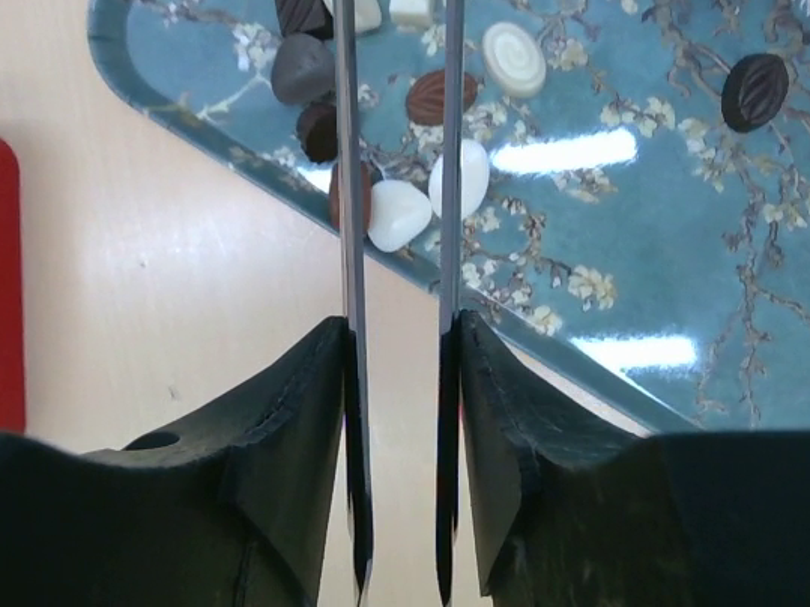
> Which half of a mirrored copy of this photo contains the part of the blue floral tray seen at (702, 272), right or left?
left
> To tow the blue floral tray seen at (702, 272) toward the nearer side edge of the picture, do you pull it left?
no
